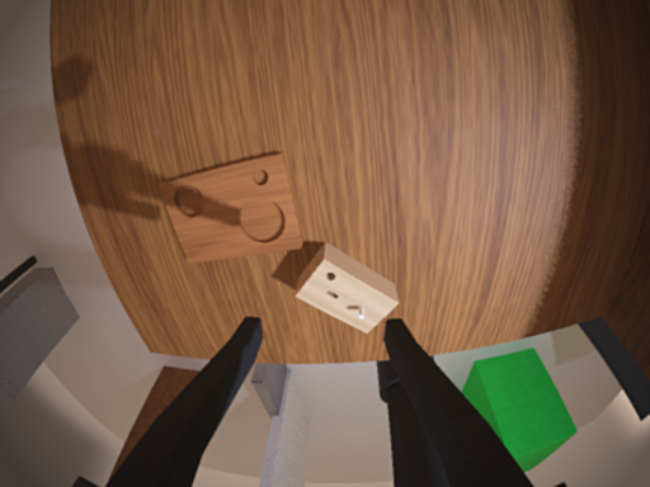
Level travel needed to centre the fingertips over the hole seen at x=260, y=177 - 0.08 m
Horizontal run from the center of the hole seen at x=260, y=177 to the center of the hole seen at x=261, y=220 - 0.04 m
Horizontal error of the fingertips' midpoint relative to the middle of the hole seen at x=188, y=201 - 0.14 m
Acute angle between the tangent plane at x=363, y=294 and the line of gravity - 90 deg
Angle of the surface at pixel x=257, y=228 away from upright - 89 deg
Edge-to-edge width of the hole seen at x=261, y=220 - 0.04 m
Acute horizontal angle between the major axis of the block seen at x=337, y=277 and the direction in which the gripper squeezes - 33 deg
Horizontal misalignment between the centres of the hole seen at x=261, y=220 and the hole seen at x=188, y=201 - 0.07 m
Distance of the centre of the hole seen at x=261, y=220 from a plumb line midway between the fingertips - 0.06 m
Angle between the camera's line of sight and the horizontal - 62 deg
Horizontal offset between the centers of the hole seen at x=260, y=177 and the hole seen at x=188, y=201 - 0.08 m
